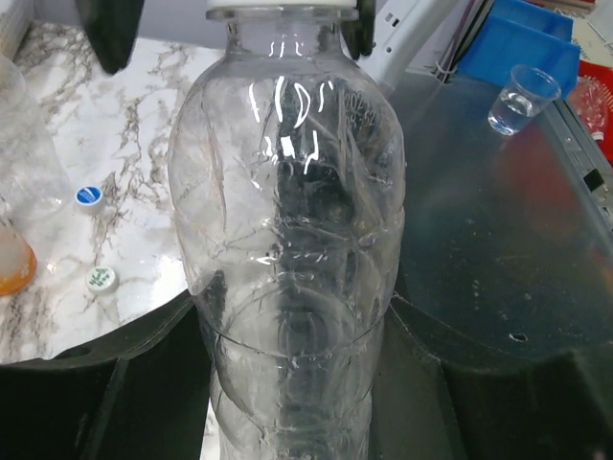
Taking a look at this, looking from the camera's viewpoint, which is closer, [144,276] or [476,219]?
[144,276]

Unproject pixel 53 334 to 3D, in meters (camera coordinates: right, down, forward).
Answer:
(-0.245, 0.096, 0.355)

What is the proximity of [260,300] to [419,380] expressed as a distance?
0.113 feet

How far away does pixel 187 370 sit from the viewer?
0.100 meters

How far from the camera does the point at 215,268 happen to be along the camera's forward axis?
79 mm

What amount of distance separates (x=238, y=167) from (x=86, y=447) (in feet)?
0.178

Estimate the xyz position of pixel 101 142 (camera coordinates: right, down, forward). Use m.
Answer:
(-0.274, -0.121, 0.489)

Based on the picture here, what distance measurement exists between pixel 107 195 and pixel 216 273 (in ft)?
1.429

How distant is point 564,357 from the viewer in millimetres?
36

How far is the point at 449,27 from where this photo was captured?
68.4 cm

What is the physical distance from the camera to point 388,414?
0.325 feet

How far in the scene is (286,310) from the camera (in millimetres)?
76

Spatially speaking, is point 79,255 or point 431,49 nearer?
point 79,255

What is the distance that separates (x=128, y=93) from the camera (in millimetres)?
548

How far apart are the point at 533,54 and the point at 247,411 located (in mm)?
833

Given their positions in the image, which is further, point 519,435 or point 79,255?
point 79,255

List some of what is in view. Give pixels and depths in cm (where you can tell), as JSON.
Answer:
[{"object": "loose blue cap", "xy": [88, 195], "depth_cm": 42.7}, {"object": "white cap", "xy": [101, 279], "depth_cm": 38.7}, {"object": "clear bottle", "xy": [287, 240]}]

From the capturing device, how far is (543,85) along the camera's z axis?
25.18 inches
